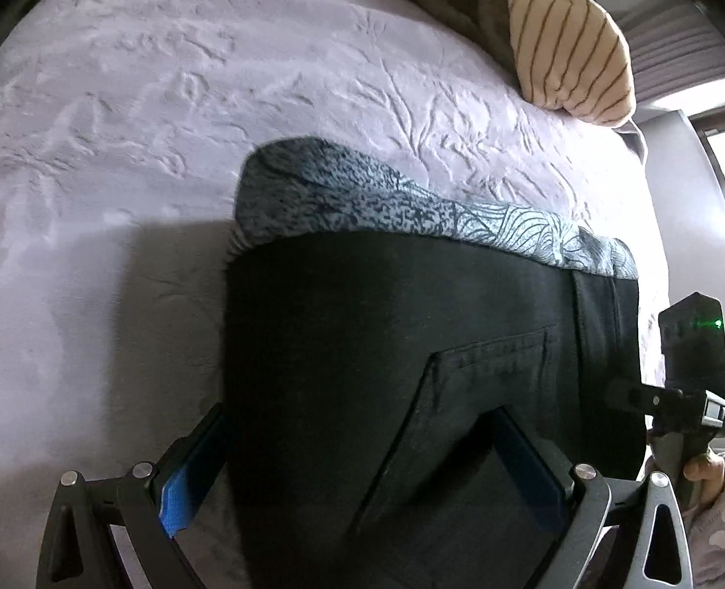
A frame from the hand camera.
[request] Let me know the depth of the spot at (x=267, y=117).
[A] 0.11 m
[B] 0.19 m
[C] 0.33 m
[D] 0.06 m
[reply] [A] 0.11 m
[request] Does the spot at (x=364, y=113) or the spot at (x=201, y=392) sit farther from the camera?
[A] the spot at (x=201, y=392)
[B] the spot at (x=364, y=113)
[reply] [B] the spot at (x=364, y=113)
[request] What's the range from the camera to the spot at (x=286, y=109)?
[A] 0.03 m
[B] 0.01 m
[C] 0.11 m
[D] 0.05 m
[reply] [C] 0.11 m
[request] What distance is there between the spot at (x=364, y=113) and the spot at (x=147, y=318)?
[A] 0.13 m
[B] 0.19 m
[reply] [A] 0.13 m
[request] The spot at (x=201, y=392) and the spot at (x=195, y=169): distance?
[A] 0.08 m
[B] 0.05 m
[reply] [A] 0.08 m
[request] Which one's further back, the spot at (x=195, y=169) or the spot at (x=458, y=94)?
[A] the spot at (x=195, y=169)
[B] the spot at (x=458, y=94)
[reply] [B] the spot at (x=458, y=94)
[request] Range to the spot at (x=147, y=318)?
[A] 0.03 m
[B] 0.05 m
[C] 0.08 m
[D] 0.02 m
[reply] [C] 0.08 m
